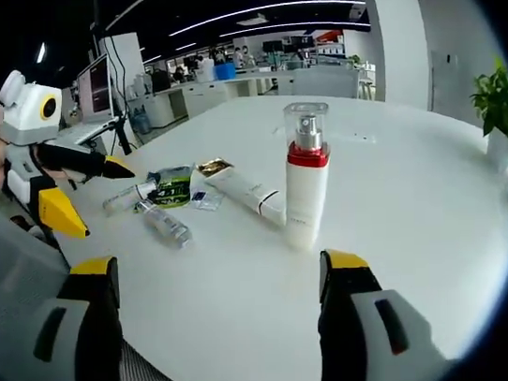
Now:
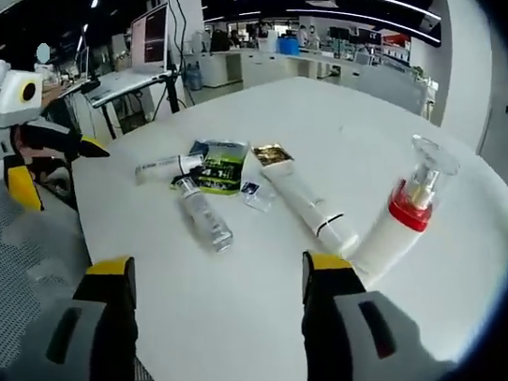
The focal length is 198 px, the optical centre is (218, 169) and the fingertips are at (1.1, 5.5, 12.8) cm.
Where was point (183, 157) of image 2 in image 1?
[139, 185]
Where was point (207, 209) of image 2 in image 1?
[165, 216]
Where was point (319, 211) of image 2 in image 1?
[256, 195]
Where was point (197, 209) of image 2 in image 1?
[157, 218]
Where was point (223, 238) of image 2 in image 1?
[181, 233]
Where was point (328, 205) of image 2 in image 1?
[264, 188]
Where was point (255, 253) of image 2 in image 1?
[211, 241]
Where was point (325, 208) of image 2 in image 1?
[261, 191]
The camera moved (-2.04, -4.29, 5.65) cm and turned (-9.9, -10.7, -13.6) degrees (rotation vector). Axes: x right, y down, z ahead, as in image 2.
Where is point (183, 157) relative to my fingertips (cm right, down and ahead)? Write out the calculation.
Match in image 1: (139, 185)
Lens distortion: small
With the camera's turn undone = (139, 185) rotated by (9.9, 10.7, 13.6) degrees = (181, 137)
Disparity in y = 137 − 157 = -20 px
Pixels from centre = 137 − 169 = -32 px
Depth = (focal length × move down − pixels from centre × move ahead) / disparity = (198 × (-4.29) − (-32) × 5.65) / (-20) = (-849.42 − (-180.8)) / (-20) = -668.62 / (-20) = 33.4 cm
Right of the camera ≈ -6.1 cm
Down from the camera ≈ -2.1 cm
From the fingertips = (right, down, depth) − fingertips = (-6.1, -2.1, 33.4) − (1.1, 5.5, 12.8) = (-7.2, -7.6, 20.6) cm
Would closing now pinch that exact spot? no
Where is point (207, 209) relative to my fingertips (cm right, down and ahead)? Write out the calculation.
Match in image 1: (165, 216)
Lens distortion: small
With the camera's turn undone = (165, 216) rotated by (9.9, 10.7, 13.6) degrees = (199, 171)
Disparity in y = 171 − 209 = -38 px
Pixels from centre = 171 − 169 = 2 px
Depth = (focal length × move down − pixels from centre × move ahead) / disparity = (198 × (-4.29) − 2 × 5.65) / (-38) = (-849.42 − 11.3) / (-38) = -860.72 / (-38) = 22.7 cm
Right of the camera = (x − centre x) × depth / focal length = (207 − 218) × 22.7 / 198 = -1.3 cm
Down from the camera = (y − centre y) × depth / focal length = (209 − 169) × 22.7 / 198 = 4.6 cm
From the fingertips = (right, down, depth) − fingertips = (-1.3, 4.6, 22.7) − (1.1, 5.5, 12.8) = (-2.4, -0.9, 9.9) cm
Would closing now pinch that exact spot? no
